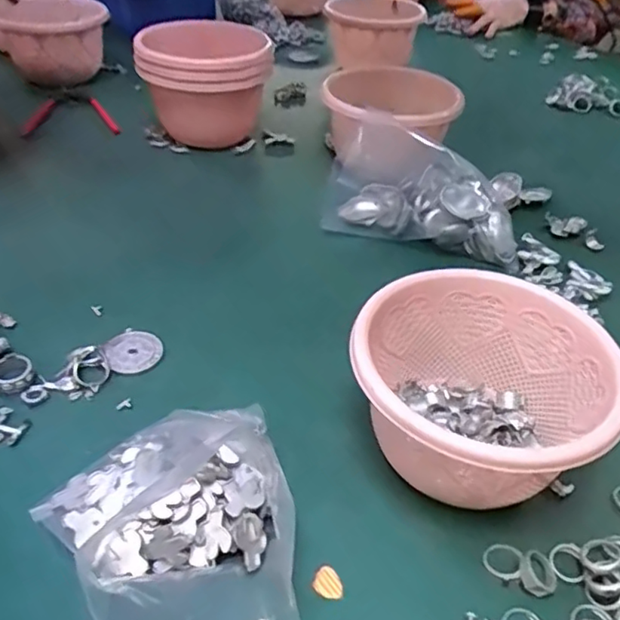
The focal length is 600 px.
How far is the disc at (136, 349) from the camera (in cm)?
45.3
